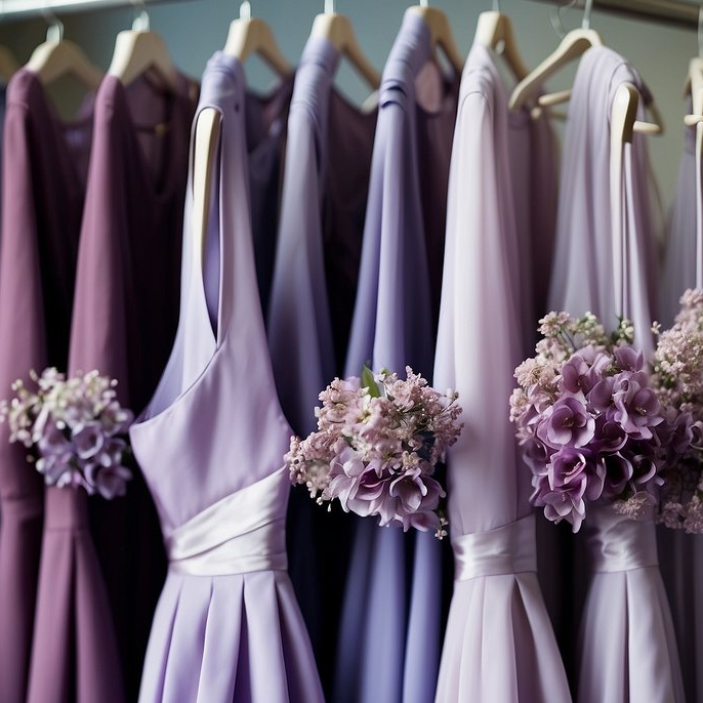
<question>What distance separates the purple flower bouquet at x=589, y=421 from the camera, in feet?</question>
<answer>Roughly 4.9ft from the viewpoint.</answer>
<question>checking depth order, the wooden hanger at x=559, y=59 or the flower bouquet at x=379, y=449 nearer the camera?</question>
<answer>The flower bouquet, by the look of it.</answer>
<question>distance camera point x=210, y=578
I need it in feet.</question>
<answer>The camera is 5.3ft from point x=210, y=578.</answer>
<question>The purple flower bouquet at x=589, y=421 to the flower bouquet at x=379, y=449, how far, in feet?</question>
<answer>Roughly 0.7ft in a straight line.</answer>
<question>what is distance between point x=210, y=578 and the wooden hanger at x=559, y=59
I need it in feet.</question>
<answer>Somewhere around 2.4ft.</answer>
<question>What's the camera depth reading for point x=654, y=428, in feet?</question>
<answer>Roughly 5.0ft.</answer>
<question>Say how far point x=196, y=467 is from point x=246, y=495. I need it in feet.</question>
<answer>That's roughly 0.2ft.</answer>
